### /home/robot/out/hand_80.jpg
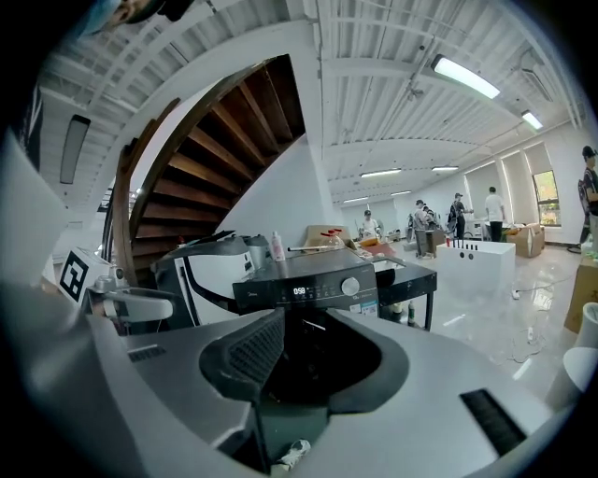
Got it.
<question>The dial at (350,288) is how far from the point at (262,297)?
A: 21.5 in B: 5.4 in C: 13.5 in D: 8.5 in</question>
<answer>C</answer>
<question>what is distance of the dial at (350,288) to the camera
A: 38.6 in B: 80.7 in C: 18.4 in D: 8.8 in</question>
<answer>C</answer>
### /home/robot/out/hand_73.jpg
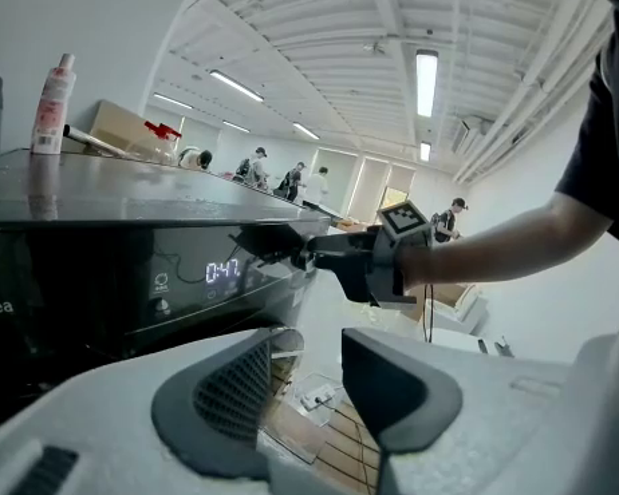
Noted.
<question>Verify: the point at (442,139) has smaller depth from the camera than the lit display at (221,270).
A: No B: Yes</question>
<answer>A</answer>
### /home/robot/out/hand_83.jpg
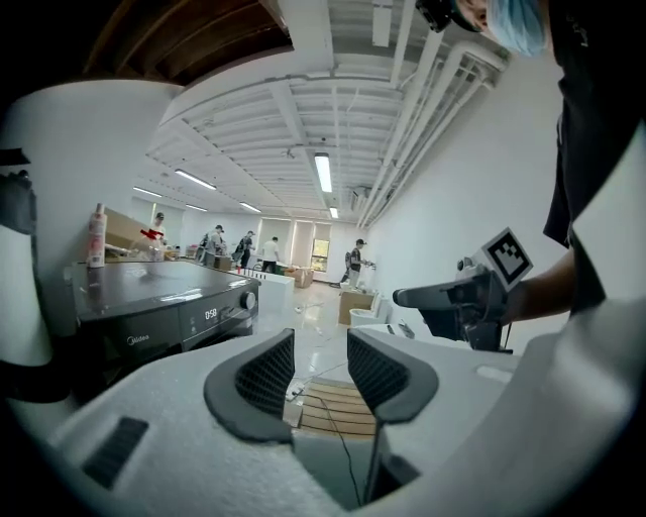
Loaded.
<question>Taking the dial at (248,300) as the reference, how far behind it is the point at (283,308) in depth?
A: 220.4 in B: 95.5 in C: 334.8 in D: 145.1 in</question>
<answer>B</answer>
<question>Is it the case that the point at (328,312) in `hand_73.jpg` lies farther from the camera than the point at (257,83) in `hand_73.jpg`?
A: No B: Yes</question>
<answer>A</answer>
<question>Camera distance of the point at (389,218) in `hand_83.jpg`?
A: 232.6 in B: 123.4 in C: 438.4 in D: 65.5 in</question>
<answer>B</answer>
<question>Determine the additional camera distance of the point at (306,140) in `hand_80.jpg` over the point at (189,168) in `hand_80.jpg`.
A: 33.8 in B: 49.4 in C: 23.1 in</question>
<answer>A</answer>
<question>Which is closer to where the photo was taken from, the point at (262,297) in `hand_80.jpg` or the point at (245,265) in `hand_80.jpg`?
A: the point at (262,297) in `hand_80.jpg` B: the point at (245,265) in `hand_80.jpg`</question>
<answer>A</answer>
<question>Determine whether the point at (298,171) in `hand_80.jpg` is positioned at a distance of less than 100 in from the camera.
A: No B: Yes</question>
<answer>B</answer>
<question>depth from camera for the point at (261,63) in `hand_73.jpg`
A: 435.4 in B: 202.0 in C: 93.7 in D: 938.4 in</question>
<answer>C</answer>
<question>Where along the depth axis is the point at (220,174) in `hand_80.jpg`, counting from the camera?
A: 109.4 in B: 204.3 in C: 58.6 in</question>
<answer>C</answer>
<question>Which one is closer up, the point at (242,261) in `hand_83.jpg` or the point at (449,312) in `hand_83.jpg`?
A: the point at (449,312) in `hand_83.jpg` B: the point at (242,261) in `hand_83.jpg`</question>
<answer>A</answer>
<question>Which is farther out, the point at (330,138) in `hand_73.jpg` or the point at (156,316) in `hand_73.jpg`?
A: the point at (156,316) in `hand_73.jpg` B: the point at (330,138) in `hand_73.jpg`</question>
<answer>B</answer>
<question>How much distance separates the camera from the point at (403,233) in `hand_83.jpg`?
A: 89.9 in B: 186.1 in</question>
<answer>A</answer>
